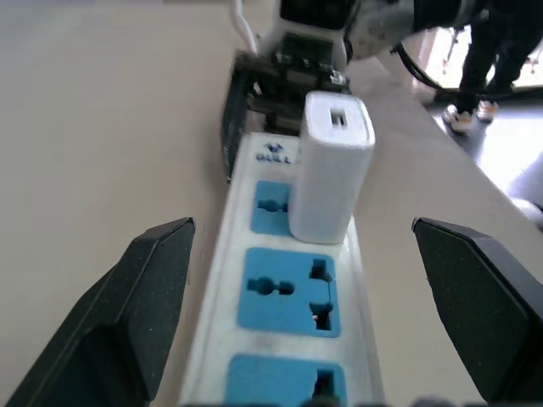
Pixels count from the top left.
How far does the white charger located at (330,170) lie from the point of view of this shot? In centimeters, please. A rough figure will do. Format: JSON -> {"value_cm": 11}
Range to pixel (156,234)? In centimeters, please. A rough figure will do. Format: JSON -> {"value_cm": 8}
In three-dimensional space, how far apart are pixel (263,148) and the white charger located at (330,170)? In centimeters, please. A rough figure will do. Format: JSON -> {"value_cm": 7}
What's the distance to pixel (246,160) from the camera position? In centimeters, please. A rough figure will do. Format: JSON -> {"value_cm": 17}
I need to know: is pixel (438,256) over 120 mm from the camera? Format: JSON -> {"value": false}
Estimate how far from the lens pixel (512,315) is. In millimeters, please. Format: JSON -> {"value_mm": 62}
